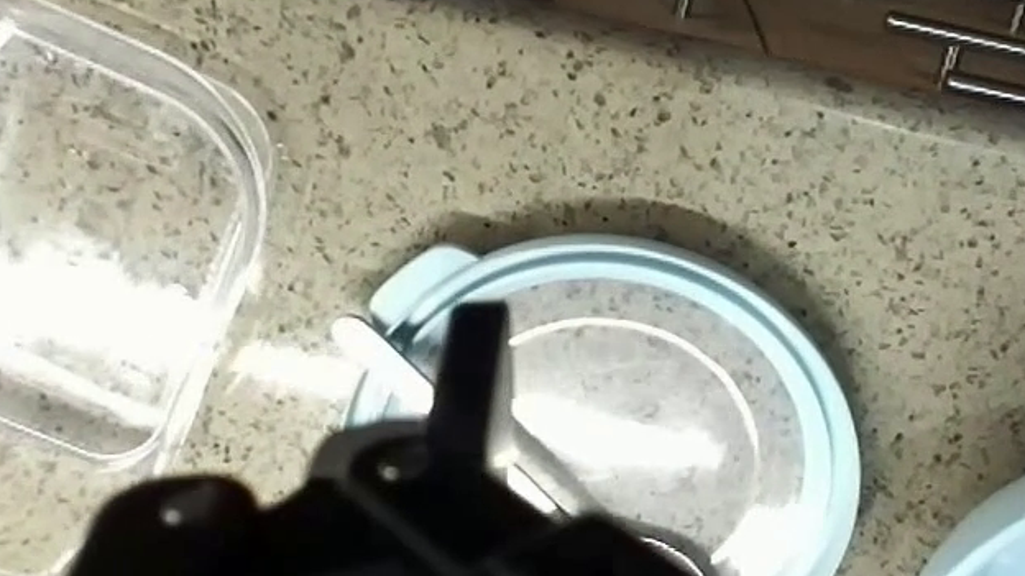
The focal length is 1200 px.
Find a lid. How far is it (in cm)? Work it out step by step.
Pixel: (682, 402)
Edges: (494, 253), (850, 531)
Size in pixels = √((850 − 494)² + (531 − 253)²) = 452 px
Actual size ≈ 16.5 cm
Distance = focal length × actual size / size in pixels = 1200 × 16.5 / 452 = 43.8 cm
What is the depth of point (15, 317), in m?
0.431
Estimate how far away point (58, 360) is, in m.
0.437
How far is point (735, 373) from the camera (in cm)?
43.3
